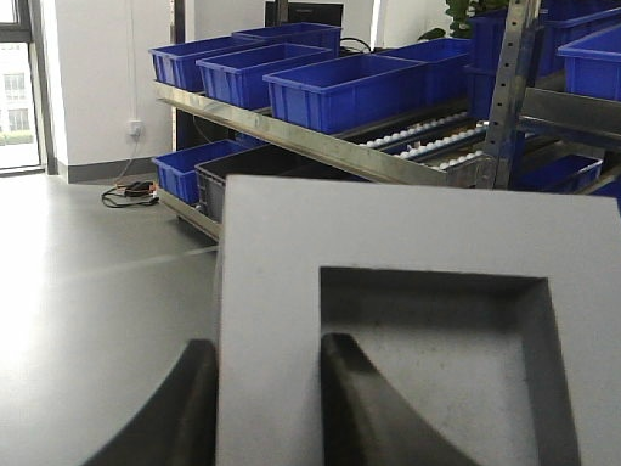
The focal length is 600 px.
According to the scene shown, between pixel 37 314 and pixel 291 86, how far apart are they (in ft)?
4.198

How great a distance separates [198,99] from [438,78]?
0.990m

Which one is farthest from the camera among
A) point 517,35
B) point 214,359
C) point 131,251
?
point 131,251

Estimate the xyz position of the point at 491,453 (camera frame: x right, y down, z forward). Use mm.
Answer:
(37, 45, 127)

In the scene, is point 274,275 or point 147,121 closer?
point 274,275

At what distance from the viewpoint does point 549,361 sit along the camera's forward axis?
12.5cm

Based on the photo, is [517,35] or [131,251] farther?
[131,251]

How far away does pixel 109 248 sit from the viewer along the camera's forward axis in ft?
9.141

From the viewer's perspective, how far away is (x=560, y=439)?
0.123 metres

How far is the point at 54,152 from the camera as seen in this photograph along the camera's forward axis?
12.473ft

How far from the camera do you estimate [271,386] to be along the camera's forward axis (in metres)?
0.109

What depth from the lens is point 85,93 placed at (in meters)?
3.540

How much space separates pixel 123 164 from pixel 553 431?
3.936 meters

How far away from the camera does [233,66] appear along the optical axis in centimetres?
238.8

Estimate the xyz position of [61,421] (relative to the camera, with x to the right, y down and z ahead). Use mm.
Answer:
(-710, 538, 1683)

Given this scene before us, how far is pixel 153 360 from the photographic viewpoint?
198.6 centimetres

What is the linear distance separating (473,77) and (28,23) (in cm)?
290.3

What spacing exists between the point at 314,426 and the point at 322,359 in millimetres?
16

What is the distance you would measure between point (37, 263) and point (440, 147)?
6.000 feet

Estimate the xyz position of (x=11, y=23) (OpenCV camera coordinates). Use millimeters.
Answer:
(-1833, -1285, 3579)

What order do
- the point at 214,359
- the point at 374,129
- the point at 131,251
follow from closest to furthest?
the point at 214,359 → the point at 374,129 → the point at 131,251

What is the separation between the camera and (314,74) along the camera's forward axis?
2107 mm
